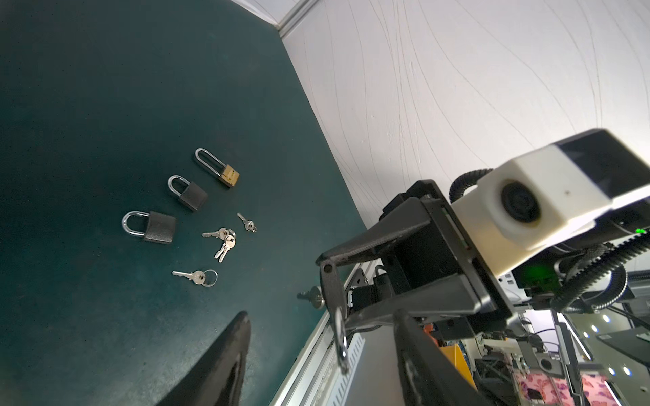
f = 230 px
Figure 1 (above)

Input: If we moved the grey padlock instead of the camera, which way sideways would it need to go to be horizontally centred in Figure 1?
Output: right
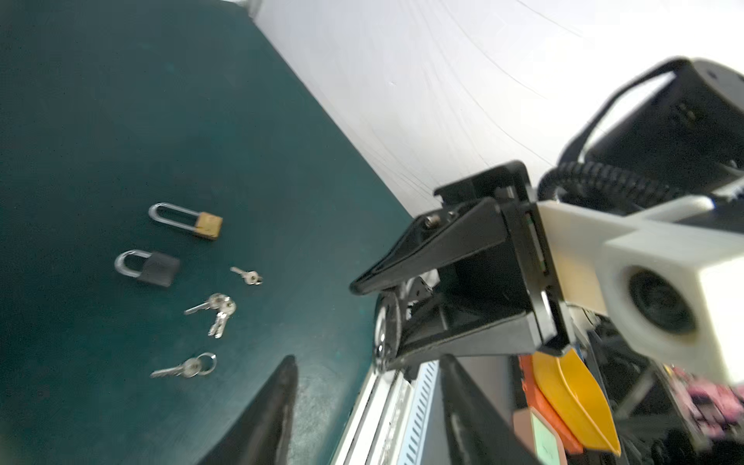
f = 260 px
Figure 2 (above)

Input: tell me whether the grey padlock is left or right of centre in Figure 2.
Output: left
